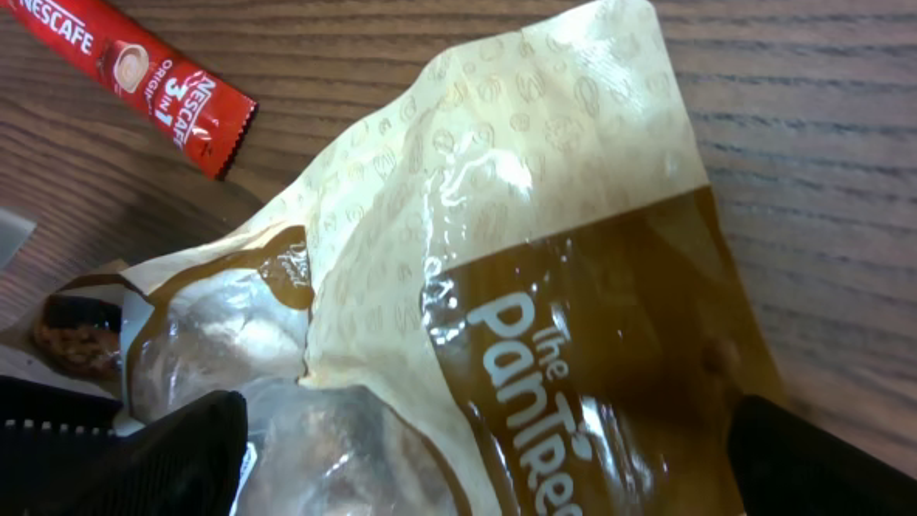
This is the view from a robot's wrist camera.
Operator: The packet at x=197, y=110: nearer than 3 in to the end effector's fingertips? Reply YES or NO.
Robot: NO
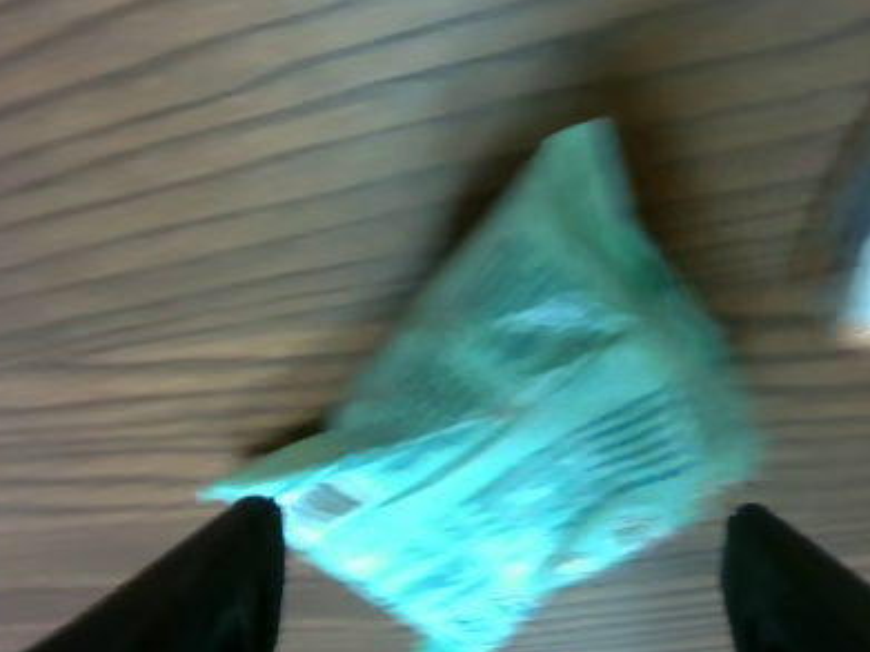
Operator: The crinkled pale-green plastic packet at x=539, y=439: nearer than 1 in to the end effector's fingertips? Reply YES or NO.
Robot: NO
